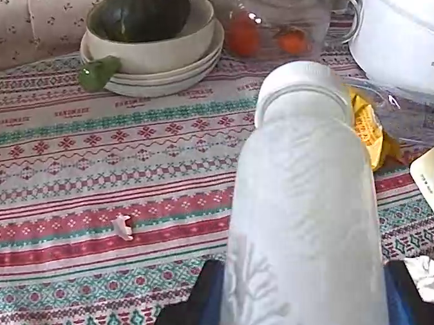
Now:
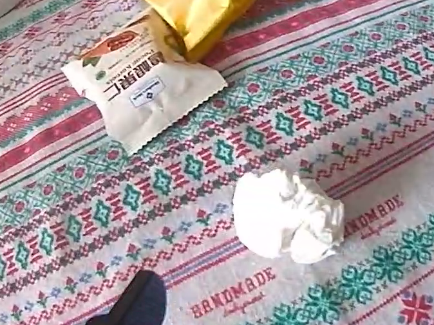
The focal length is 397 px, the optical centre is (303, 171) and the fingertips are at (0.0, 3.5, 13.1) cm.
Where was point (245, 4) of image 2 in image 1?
[380, 163]
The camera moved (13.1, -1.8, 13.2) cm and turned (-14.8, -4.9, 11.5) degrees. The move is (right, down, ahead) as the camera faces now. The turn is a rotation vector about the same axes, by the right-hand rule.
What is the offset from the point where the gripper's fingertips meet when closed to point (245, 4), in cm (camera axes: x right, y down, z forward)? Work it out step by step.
Same point in image 1: (380, 163)
Lens distortion: large, but it mostly cancels out here
Corrected for the turn = (380, 163) rotated by (14.8, 4.9, -11.5) degrees = (406, 37)
Disparity in x = 406 - 245 = 161 px
Pixels from centre = 406 - 303 = 103 px
Depth = (focal length * move right - pixels from centre * move ahead) / disparity = (397 * 13.1 - 103 * 13.2) / 161 = (5200.7 - 1359.6) / 161 = 3841.1 / 161 = 23.9 cm
Right of the camera ~ -3.7 cm
Down from the camera ~ -10.9 cm
Offset = (right, down, depth) - fingertips = (-3.7, -10.9, 23.9) - (0.0, 3.5, 13.1) = (-3.7, -14.4, 10.8) cm
Is that point where the fingertips would close? no
